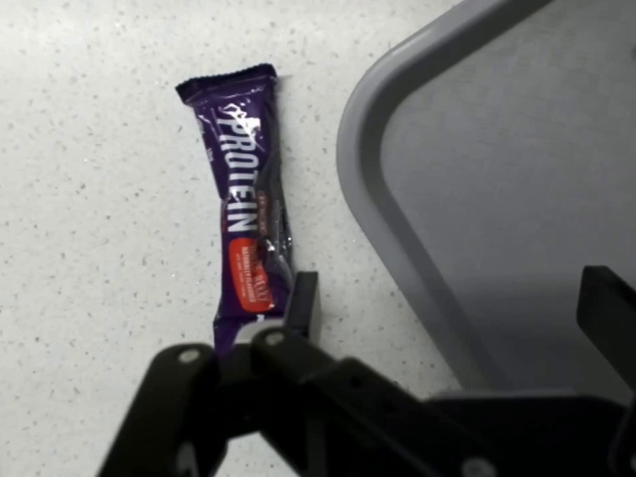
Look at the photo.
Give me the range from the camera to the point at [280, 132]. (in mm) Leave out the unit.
253
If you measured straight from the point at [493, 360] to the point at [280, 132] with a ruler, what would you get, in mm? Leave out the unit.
163
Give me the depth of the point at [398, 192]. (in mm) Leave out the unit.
244
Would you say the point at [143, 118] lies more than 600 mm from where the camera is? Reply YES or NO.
NO.
